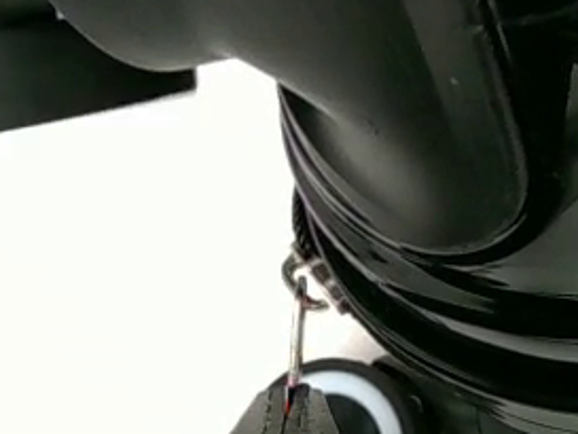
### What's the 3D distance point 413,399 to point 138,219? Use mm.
Between point 413,399 and point 138,219, the distance is 188 millimeters.

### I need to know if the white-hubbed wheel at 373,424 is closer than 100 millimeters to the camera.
no

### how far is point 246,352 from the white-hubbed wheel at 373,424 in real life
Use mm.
The distance from the white-hubbed wheel at 373,424 to point 246,352 is 95 millimeters.

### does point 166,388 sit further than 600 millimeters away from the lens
no

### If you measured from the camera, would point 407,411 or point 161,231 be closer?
In this photo, of point 407,411 and point 161,231, the one closer to the camera is point 407,411.

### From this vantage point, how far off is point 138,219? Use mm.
Point 138,219 appears at a camera distance of 383 millimeters.

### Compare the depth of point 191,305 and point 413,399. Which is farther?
Measured from the camera, the farther of point 191,305 and point 413,399 is point 191,305.

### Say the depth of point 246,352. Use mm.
Looking through the camera, point 246,352 is about 313 millimeters away.

